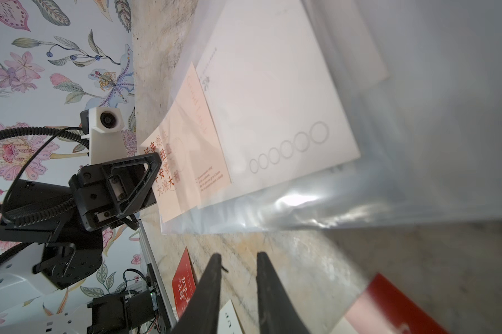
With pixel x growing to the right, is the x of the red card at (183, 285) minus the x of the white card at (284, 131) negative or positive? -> Negative
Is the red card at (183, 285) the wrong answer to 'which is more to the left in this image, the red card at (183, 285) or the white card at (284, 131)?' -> No
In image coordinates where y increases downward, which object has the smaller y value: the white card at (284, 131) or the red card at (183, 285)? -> The white card
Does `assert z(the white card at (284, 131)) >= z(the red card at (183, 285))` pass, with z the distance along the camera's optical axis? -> No
